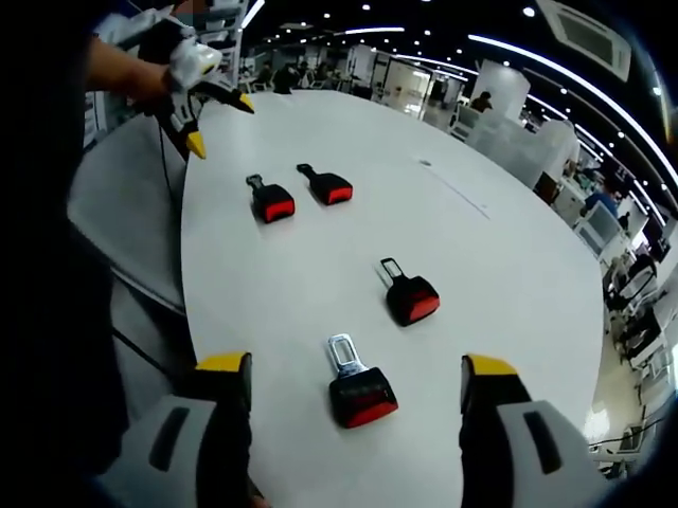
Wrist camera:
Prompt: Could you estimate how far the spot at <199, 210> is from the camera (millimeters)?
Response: 313

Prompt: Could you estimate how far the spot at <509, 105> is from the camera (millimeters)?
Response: 3128

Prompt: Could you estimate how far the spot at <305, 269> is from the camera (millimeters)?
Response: 268

